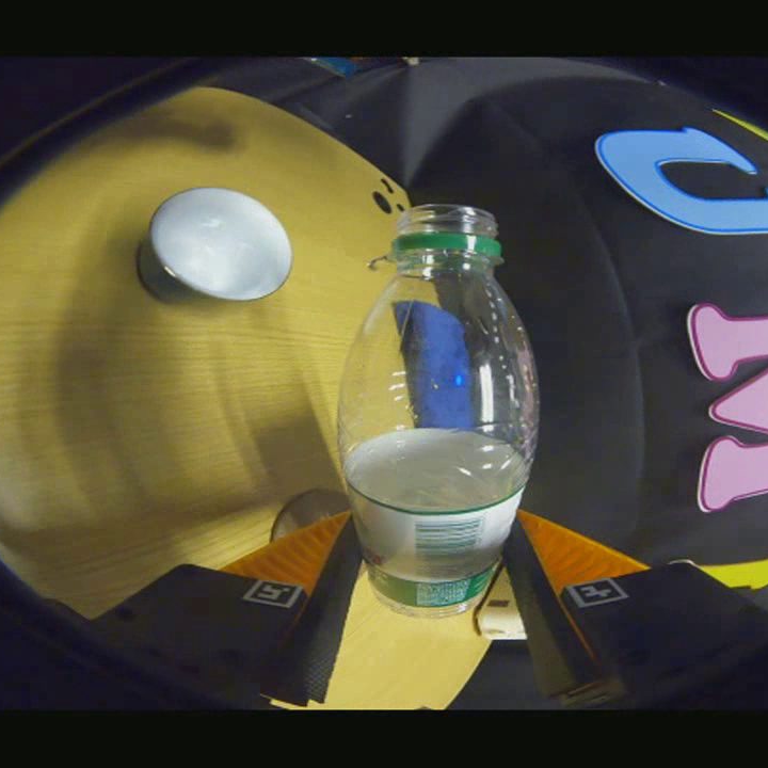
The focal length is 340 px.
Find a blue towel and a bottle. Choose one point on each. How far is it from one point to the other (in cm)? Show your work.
Blue towel: at (433, 329), depth ≈ 8.7 cm
Bottle: at (437, 419), depth ≈ 8.9 cm
Offset in the image plane ≈ 2.7 cm
Depth offset = 8.9 - 8.7 = 0.2 cm
Distance = sqrt(offset in the image plane^2 + depth offset^2) = sqrt(2.7^2 + 0.2^2) = 2.7 cm
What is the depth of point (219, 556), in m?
0.107
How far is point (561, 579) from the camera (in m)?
0.082
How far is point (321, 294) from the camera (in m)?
0.203
